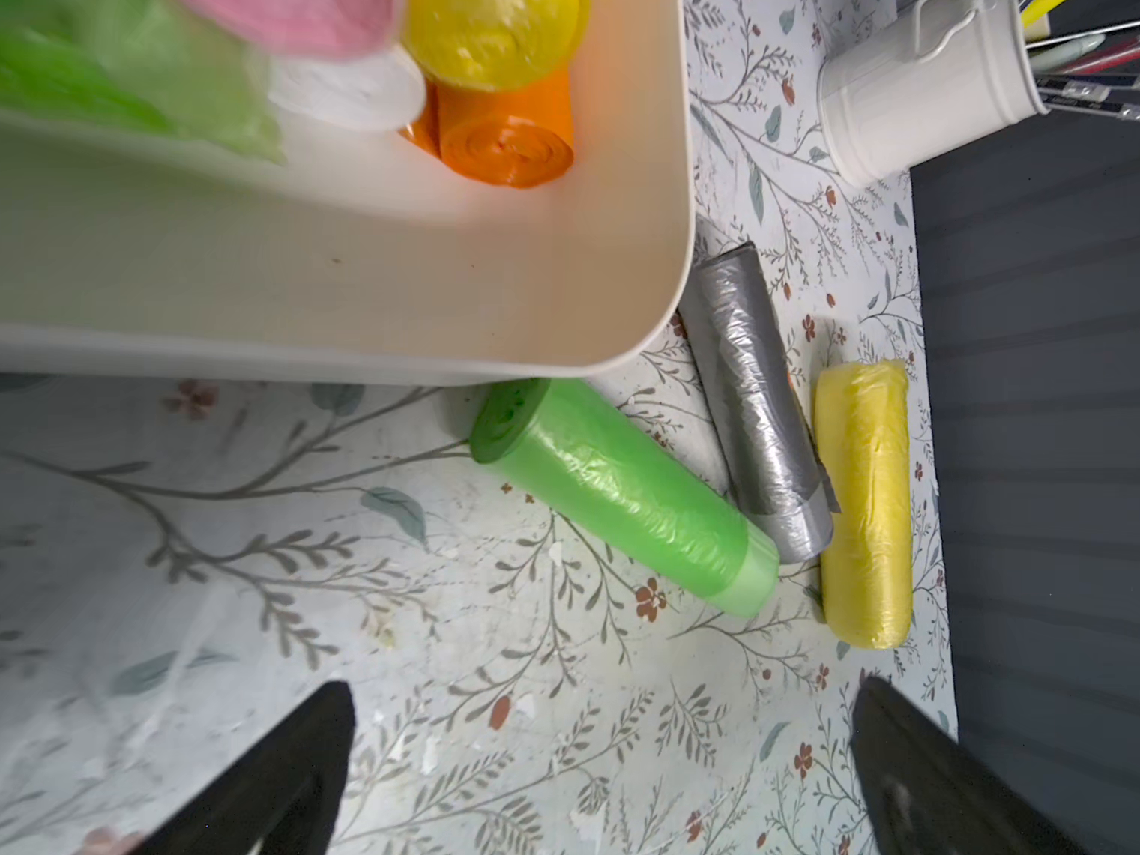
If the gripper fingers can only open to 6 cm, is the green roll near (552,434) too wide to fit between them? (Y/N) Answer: N
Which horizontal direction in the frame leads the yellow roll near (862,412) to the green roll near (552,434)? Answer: left
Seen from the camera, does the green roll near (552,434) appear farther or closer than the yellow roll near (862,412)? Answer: closer
